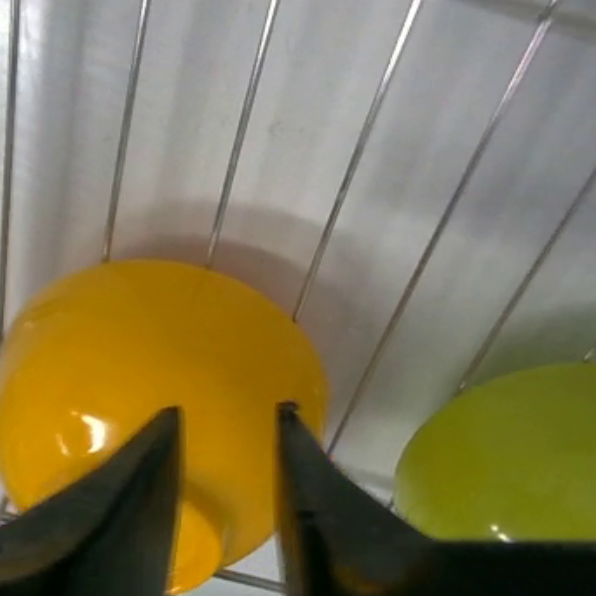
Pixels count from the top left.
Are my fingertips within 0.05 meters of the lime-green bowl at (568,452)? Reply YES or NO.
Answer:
NO
